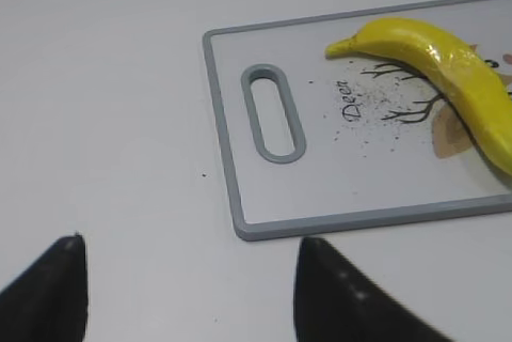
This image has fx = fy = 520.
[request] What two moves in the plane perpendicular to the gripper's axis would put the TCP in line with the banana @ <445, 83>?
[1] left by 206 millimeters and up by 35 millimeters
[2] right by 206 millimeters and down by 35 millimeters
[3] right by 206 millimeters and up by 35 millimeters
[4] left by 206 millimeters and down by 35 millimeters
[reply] [2]
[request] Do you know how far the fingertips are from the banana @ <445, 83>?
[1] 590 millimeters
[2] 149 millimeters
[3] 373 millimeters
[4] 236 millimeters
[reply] [3]
